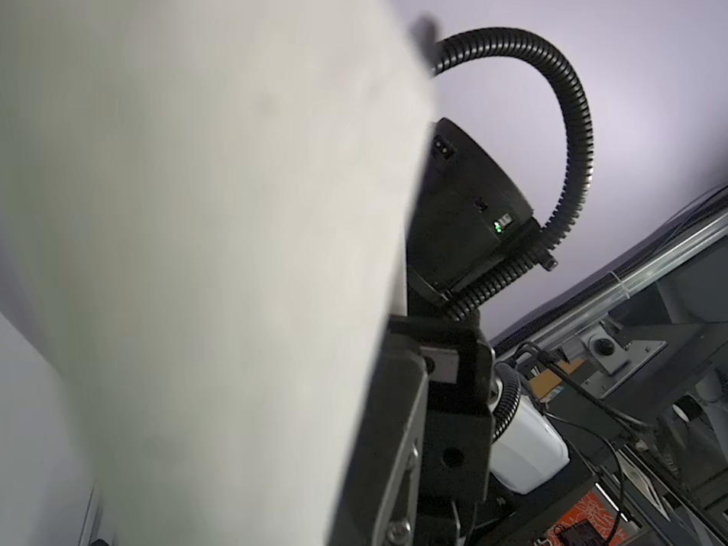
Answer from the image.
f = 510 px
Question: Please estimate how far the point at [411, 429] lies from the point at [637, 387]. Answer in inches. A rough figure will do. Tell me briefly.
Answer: Looks like 27 inches.

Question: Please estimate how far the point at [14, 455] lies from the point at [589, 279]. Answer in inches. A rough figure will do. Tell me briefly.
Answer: Looks like 29 inches.

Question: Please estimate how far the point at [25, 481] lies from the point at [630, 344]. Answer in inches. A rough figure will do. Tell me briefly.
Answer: Looks like 31 inches.

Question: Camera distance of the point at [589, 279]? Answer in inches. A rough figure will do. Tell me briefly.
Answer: It's 32 inches away.

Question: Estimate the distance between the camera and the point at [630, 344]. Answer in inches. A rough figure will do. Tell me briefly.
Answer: Approximately 33 inches.

